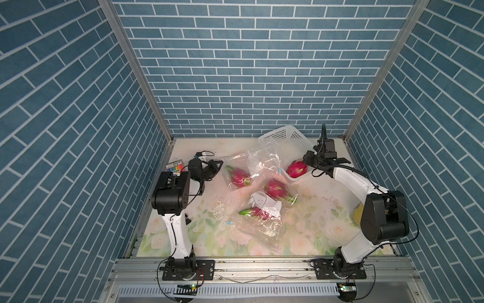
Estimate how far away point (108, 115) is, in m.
0.732
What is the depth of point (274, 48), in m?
0.840
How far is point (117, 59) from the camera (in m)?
0.790
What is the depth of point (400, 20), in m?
0.765
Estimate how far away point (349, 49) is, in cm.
85.0
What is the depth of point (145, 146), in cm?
99.5
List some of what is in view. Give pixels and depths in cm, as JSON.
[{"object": "aluminium front rail", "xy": [290, 281], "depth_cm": 73.4}]
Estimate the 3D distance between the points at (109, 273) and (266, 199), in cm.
70.3
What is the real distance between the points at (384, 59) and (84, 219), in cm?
139.6
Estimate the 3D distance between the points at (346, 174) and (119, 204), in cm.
90.5
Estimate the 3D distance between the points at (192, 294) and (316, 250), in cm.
53.5
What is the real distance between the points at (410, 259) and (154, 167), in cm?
133.0
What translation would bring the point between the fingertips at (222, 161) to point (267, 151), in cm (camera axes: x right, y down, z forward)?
25.1, -5.7, 0.8
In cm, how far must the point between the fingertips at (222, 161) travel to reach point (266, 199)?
32.8
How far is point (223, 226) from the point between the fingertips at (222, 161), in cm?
33.5
